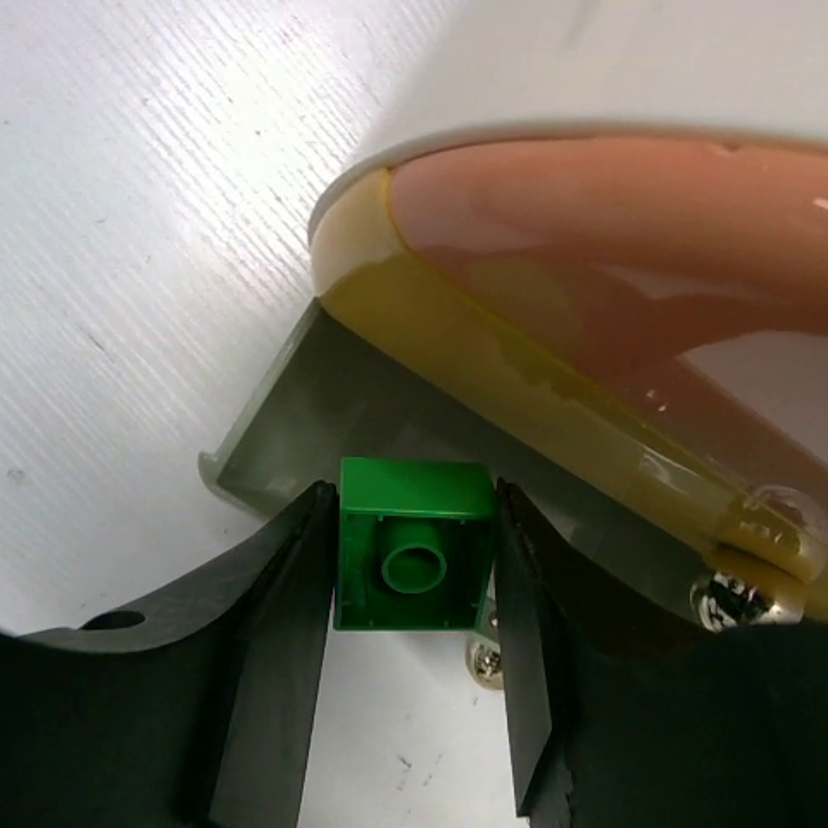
From the fingertips, the distance to the rounded green lego comes to 0.017 m.
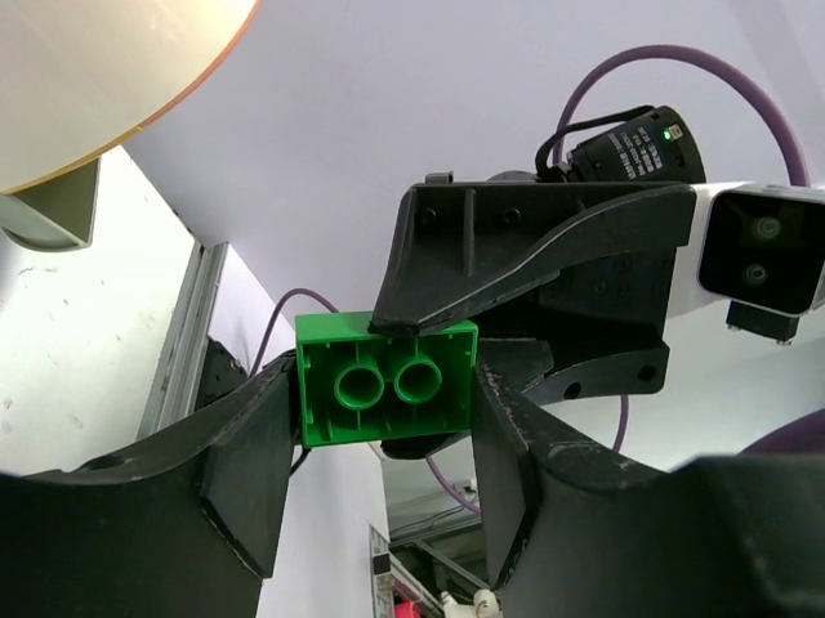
From the fingertips, the distance to the green brick comes to 0.016 m.
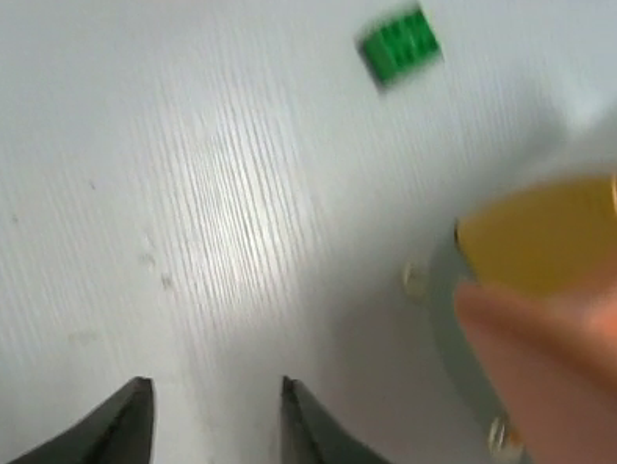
From the fingertips, the distance to the green brick at (400, 43) comes to 0.267 m.
